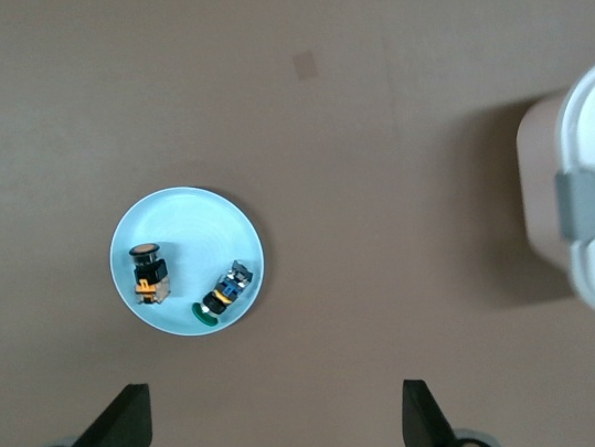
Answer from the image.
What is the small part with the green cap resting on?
On the light blue plate
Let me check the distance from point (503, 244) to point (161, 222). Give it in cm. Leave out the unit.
42.4
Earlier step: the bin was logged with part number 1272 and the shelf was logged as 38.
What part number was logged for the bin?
Part number 1272
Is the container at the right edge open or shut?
The container is shut, with its lid on.
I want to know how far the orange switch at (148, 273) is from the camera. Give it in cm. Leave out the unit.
50.1
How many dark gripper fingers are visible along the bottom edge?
Two
